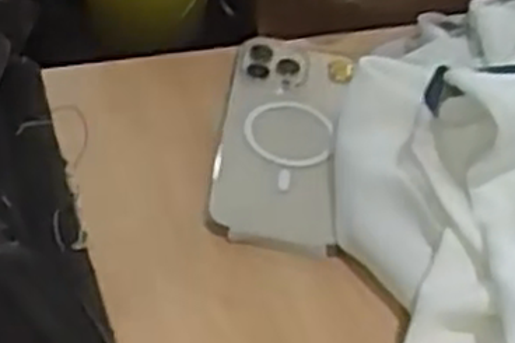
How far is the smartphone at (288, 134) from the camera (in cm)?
58.4
